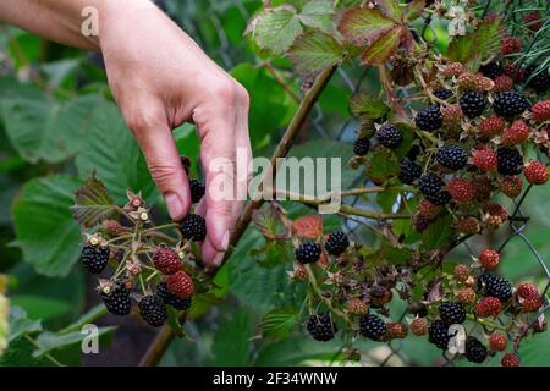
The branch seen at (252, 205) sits 89.0 cm from the camera.
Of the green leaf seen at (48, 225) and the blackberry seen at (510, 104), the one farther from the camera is the green leaf.
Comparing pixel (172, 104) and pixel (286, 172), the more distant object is pixel (286, 172).
